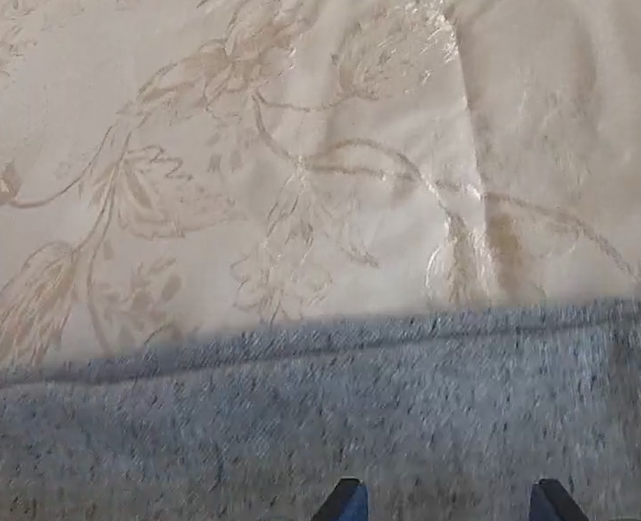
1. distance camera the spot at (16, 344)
About 27.1 centimeters.
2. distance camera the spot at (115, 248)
About 27.6 centimeters.
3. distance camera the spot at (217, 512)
About 19.5 centimeters.
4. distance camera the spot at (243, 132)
About 28.5 centimeters.
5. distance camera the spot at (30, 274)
About 29.0 centimeters.
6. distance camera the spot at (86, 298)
About 26.9 centimeters.
